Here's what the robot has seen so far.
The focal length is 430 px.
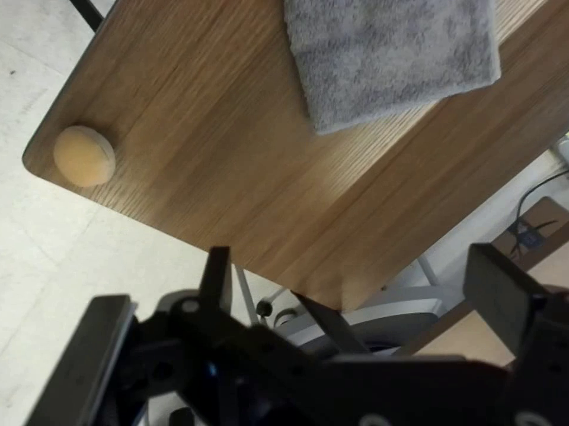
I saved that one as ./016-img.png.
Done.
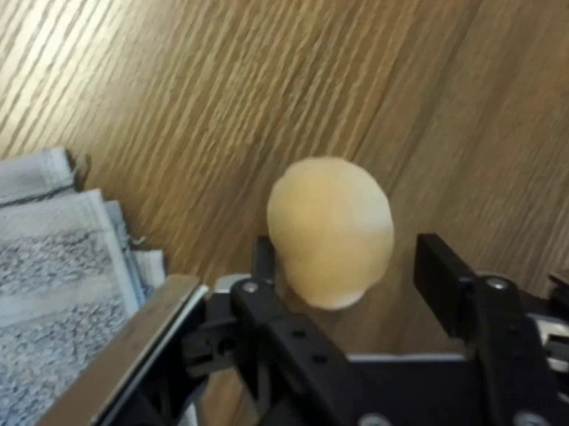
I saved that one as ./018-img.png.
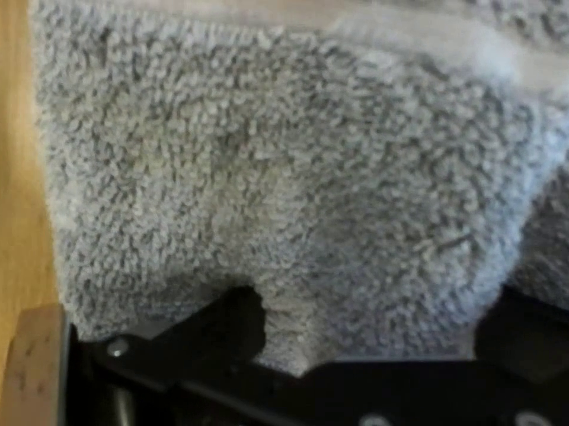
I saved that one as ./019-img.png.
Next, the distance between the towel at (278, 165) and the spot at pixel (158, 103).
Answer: Roughly 3.0 centimeters.
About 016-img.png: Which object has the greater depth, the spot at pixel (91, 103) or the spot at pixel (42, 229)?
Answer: The spot at pixel (42, 229).
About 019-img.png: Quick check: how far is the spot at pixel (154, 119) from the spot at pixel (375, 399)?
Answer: Roughly 7.3 centimeters.
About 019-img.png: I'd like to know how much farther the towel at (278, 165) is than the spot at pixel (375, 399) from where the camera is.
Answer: Roughly 2.3 centimeters.
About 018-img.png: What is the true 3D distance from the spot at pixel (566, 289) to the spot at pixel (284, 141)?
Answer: Roughly 10.7 centimeters.
